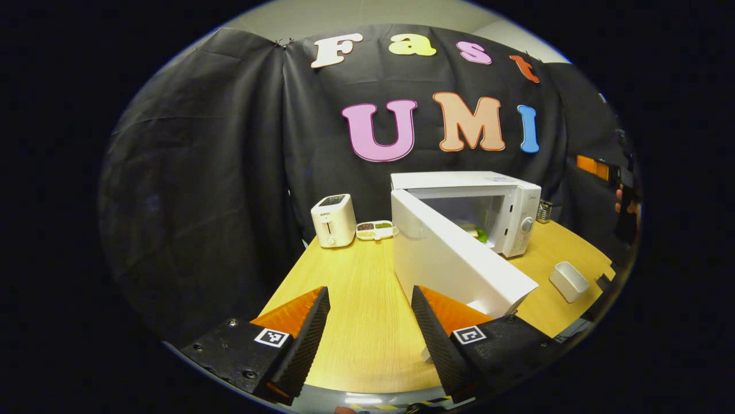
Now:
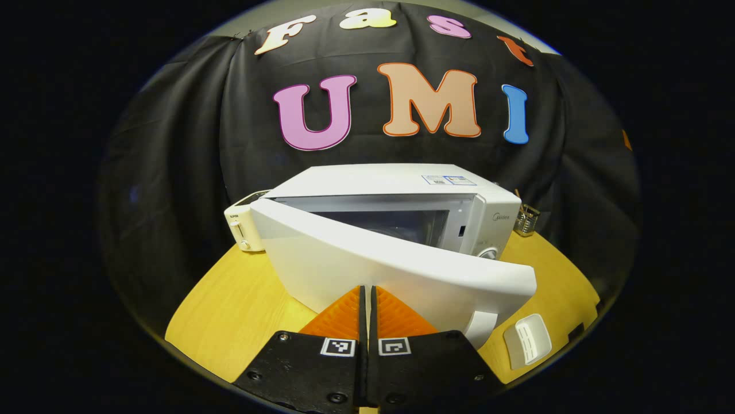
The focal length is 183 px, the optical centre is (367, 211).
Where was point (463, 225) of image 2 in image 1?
[511, 204]
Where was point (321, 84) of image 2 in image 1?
[388, 105]
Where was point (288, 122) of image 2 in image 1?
[358, 136]
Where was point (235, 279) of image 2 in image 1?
[330, 269]
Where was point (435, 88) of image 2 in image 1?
[473, 113]
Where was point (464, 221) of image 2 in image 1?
[512, 202]
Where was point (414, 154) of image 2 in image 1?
[460, 164]
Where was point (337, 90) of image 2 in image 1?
[402, 112]
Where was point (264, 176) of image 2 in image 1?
[331, 183]
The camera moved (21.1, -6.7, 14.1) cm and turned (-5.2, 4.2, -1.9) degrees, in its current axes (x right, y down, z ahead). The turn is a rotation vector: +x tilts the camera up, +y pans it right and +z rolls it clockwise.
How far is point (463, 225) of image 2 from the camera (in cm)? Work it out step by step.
Match in image 1: (511, 204)
Lens distortion: too large to triangulate
Depth: about 26.4 cm
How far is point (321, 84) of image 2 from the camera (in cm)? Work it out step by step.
Match in image 1: (388, 105)
Lens distortion: too large to triangulate
Depth: about 47.2 cm
